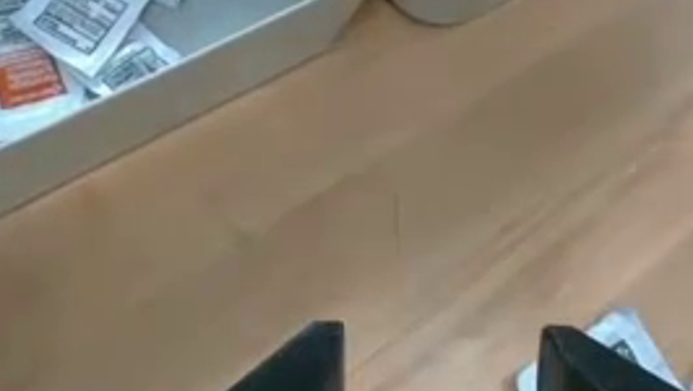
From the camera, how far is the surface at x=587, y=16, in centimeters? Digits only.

35.2

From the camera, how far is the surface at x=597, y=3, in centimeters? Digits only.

35.6

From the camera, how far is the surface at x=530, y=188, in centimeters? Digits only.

31.7

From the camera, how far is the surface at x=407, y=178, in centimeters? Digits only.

30.6

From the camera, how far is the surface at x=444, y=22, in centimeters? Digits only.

32.8

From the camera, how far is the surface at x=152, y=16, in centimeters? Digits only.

30.1

